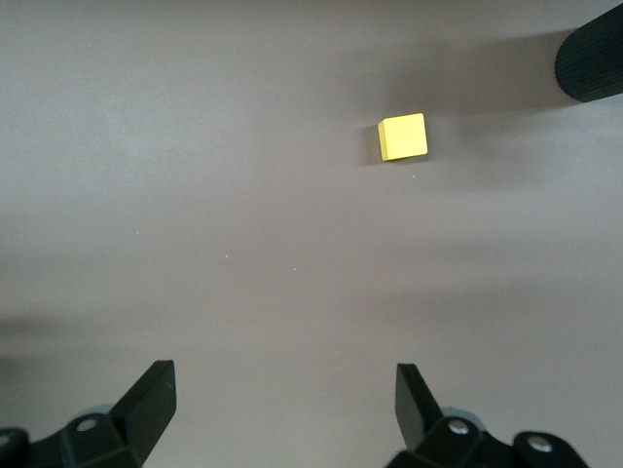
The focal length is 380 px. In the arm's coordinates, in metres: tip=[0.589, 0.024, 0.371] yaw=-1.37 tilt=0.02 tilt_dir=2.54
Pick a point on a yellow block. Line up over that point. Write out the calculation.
Yellow block: at (401, 134)
Spot straight below the gripper: (308, 242)
Offset right in the picture ≈ 0.119 m
Offset up in the picture ≈ 0.142 m
Picture right, in the arm's axes = (cos(yaw), sin(yaw)) = (cos(-1.37), sin(-1.37)) = (0.199, -0.980)
Picture up, in the arm's axes = (-sin(yaw), cos(yaw)) = (0.980, 0.199)
Move = offset right × picture right + offset up × picture up = 0.119 × (0.199, -0.980) + 0.142 × (0.980, 0.199) = (0.163, -0.088) m
New position = tip + move = (0.589, 0.024) + (0.163, -0.088) = (0.752, -0.064) m
Distance to move = √(0.163² + (-0.088)²) = 0.185 m
Lined up before the move (within 0.02 m)? 0.185 ≥ 0.02, so no
